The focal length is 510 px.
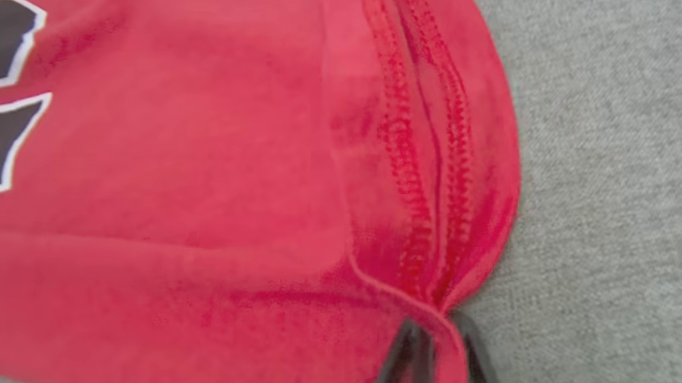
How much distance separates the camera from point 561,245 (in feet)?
0.31

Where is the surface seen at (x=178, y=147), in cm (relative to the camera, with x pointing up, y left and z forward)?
(1.1, 4.3, 15.3)

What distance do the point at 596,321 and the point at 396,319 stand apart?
39 millimetres

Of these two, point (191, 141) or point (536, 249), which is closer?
point (536, 249)

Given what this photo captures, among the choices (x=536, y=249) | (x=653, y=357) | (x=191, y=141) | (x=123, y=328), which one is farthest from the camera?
(x=191, y=141)

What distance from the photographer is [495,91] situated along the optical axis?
0.407ft

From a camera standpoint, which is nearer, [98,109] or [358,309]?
[358,309]

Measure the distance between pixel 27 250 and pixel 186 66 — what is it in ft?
0.22

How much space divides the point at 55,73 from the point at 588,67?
163mm

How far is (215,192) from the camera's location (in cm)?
13.9

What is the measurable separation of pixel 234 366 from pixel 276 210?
39mm

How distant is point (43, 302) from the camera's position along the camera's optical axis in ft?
0.44

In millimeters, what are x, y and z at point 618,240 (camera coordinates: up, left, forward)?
(-8, -53, 92)

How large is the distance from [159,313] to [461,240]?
0.230 feet

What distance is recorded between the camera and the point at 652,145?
101 millimetres

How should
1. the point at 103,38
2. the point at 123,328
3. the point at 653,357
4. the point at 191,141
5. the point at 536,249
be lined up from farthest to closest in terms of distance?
the point at 103,38
the point at 191,141
the point at 123,328
the point at 536,249
the point at 653,357

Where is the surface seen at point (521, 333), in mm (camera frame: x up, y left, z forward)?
(-26, -33, 88)

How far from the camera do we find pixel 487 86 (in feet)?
0.41

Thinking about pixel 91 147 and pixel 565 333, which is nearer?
pixel 565 333

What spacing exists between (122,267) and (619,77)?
0.12 meters

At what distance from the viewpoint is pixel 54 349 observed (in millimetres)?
128

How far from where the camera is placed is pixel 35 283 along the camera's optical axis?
13.8 cm

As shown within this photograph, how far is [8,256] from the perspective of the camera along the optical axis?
0.472 feet
